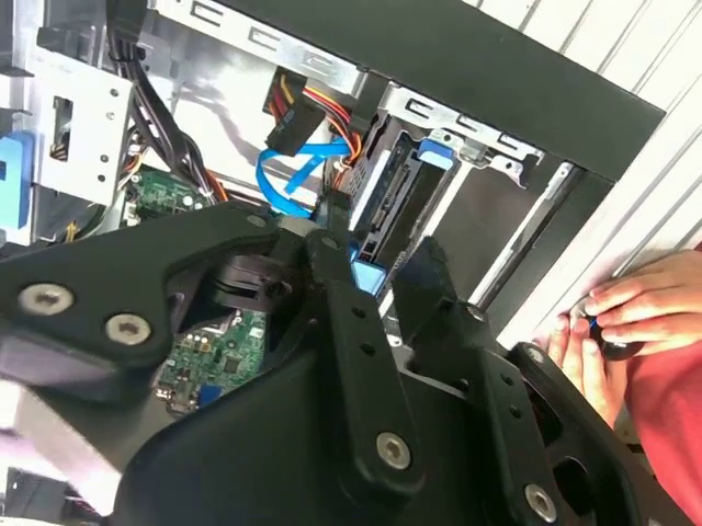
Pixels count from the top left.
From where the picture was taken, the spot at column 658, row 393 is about 63.0 cm away.
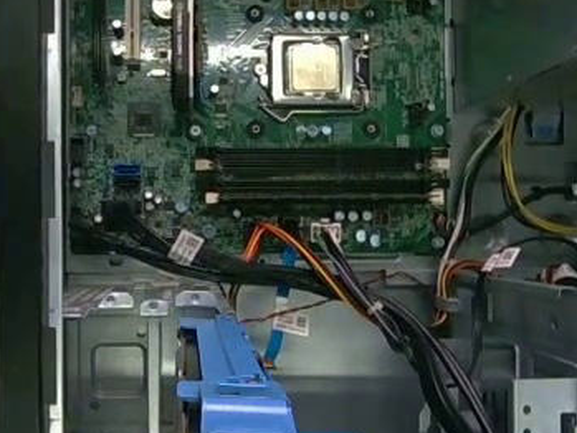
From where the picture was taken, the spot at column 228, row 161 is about 41.8 cm away.
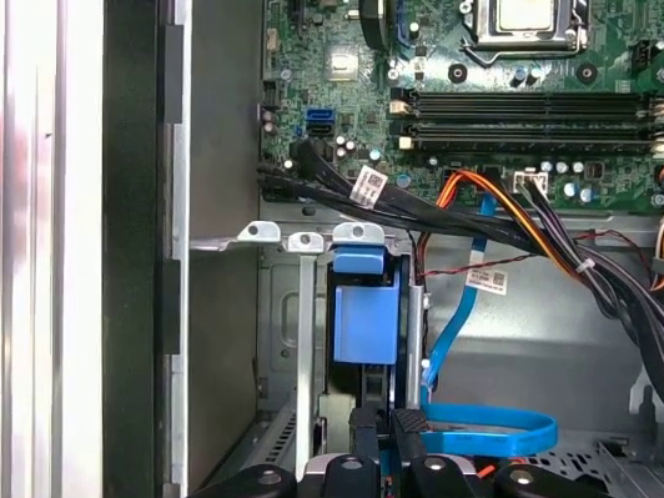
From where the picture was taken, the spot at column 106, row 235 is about 16.4 cm away.
